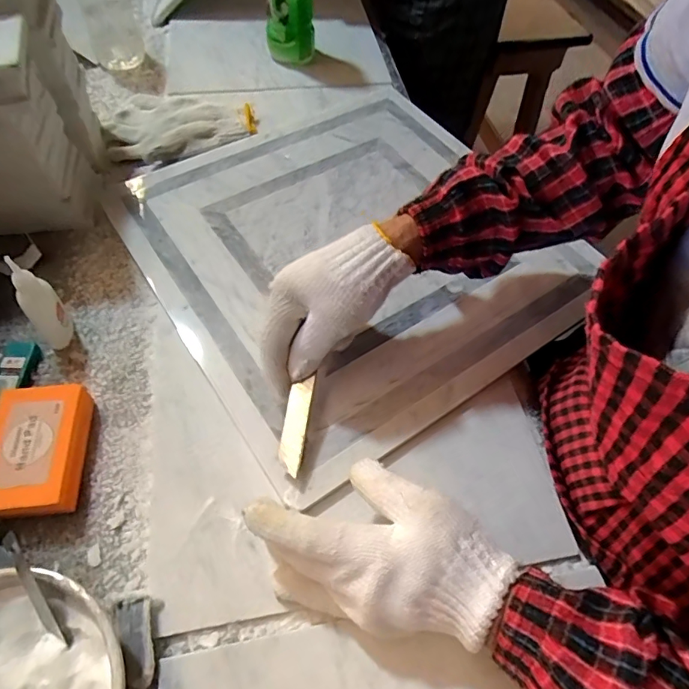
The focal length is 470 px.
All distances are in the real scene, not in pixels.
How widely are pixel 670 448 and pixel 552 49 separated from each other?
4.019 feet

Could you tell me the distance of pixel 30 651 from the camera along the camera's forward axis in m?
0.283

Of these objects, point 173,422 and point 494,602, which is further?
point 173,422

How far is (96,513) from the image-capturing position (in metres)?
0.352

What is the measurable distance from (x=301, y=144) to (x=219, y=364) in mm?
301

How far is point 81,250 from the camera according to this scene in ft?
1.613

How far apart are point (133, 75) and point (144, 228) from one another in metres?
0.326

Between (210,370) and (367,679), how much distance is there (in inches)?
9.85

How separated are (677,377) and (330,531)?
0.199m

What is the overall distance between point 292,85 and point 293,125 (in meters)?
0.106

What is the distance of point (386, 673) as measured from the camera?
11.82 inches

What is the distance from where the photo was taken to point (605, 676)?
0.230 metres

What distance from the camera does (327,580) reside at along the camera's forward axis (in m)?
0.288

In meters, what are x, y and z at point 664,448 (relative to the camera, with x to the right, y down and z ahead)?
(0.124, 0.040, 0.184)

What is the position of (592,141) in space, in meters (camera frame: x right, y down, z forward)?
(0.171, -0.140, 0.327)

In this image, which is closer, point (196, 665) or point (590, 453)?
point (196, 665)

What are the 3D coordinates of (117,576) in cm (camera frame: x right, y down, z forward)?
(-15.8, 16.2, 33.1)

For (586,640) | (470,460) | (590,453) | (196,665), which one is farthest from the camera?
(470,460)

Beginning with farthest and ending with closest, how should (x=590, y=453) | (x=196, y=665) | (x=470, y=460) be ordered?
(x=470, y=460) → (x=590, y=453) → (x=196, y=665)

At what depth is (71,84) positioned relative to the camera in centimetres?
49.6

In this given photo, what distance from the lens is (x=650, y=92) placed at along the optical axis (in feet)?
0.953

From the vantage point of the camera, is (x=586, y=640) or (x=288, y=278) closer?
(x=586, y=640)

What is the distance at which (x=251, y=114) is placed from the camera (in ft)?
1.909
